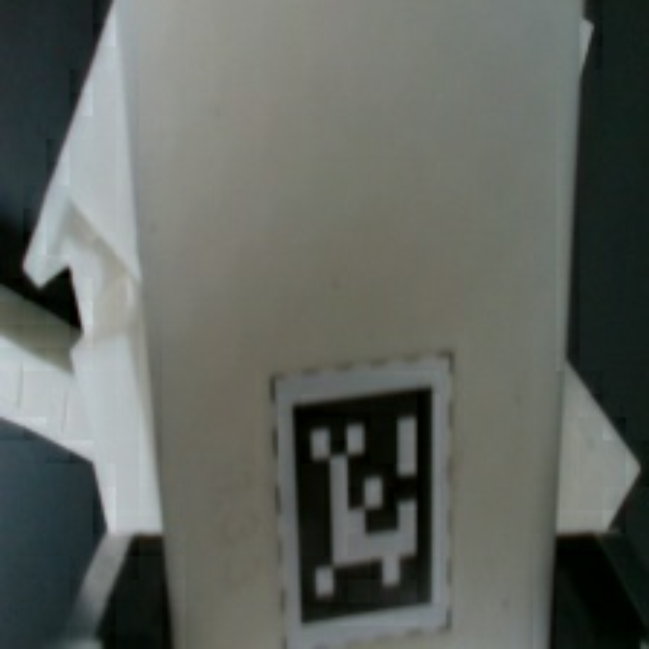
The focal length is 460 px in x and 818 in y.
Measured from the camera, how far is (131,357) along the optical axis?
0.110 metres

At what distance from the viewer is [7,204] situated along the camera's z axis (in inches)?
8.18

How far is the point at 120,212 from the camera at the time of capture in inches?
4.07

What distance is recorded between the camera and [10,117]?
20.4cm
